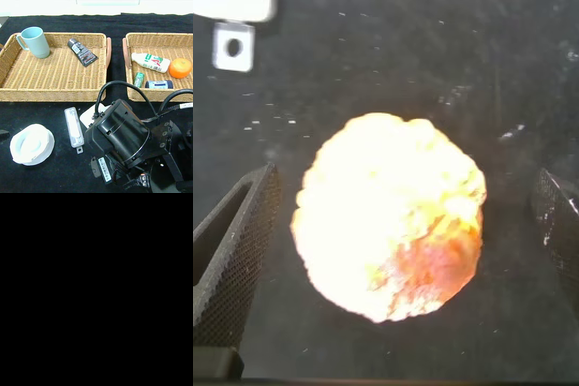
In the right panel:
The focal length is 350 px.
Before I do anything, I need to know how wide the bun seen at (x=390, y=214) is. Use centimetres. About 6.8 centimetres.
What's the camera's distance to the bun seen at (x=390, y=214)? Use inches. The bun seen at (x=390, y=214) sits about 4.4 inches away.
